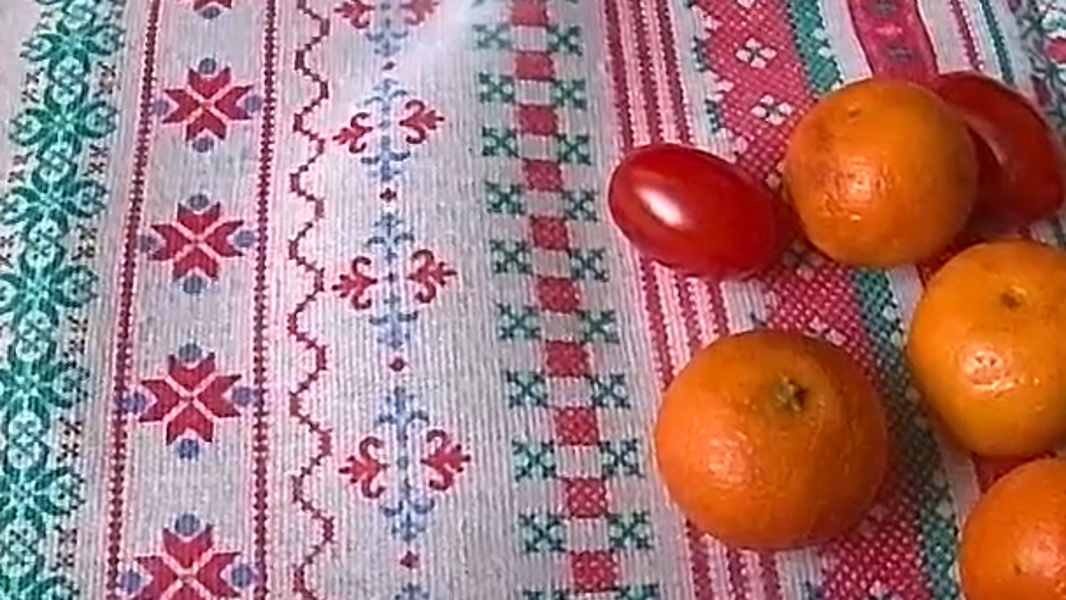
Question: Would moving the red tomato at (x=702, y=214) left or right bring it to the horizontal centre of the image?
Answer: left

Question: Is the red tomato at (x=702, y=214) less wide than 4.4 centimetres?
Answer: yes

